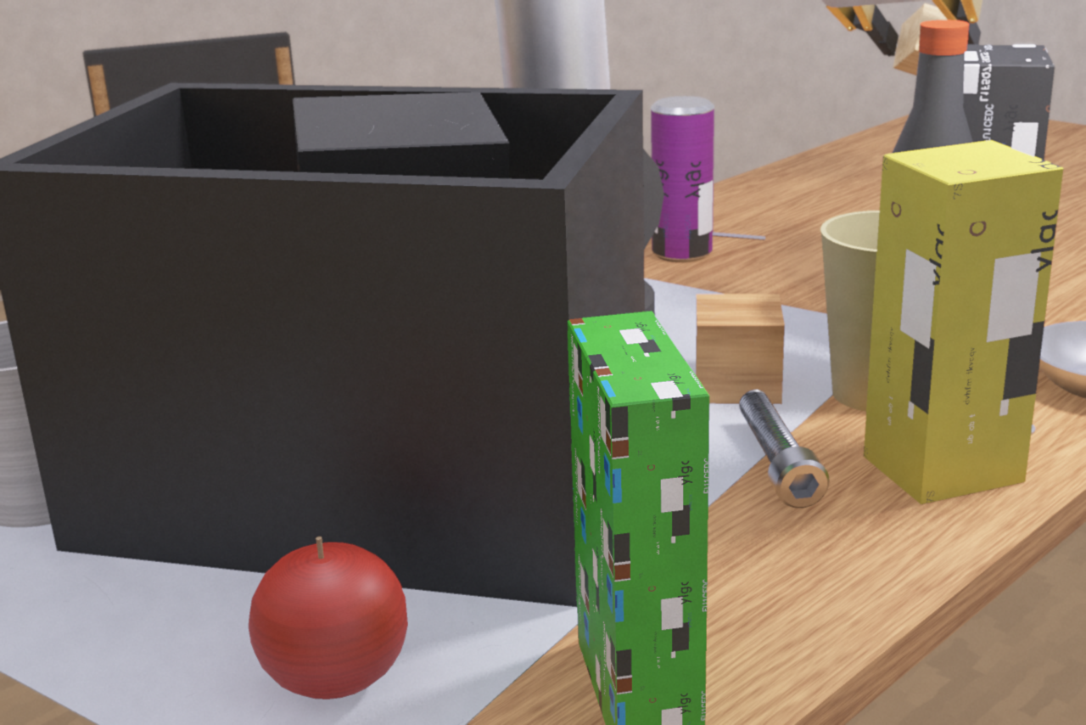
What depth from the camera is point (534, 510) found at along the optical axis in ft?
2.169

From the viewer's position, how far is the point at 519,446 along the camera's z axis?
0.648 m

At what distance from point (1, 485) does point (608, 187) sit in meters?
0.387

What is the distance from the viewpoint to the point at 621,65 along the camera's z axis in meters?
4.175

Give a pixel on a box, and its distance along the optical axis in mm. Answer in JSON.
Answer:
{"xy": [640, 519], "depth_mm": 524}

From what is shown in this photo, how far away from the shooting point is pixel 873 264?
0.817m

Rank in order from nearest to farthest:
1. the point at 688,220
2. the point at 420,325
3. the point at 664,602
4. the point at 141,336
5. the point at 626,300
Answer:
1. the point at 664,602
2. the point at 420,325
3. the point at 141,336
4. the point at 626,300
5. the point at 688,220

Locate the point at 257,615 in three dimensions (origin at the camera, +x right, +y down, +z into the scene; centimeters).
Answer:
(-12.8, 11.3, 59.6)

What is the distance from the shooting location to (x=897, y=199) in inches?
28.79

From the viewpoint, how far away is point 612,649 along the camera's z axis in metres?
0.554

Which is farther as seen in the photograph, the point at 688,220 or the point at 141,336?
the point at 688,220

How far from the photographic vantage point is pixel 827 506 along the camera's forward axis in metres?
0.762

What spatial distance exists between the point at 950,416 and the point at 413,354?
308mm

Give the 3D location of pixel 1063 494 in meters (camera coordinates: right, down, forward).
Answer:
(0.298, 0.076, 0.764)

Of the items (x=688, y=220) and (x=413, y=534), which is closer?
(x=413, y=534)

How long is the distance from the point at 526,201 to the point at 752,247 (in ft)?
2.010

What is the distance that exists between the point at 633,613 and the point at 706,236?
0.645 meters

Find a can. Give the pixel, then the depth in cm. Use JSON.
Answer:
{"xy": [684, 177], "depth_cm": 111.2}

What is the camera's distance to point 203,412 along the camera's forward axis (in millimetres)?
686
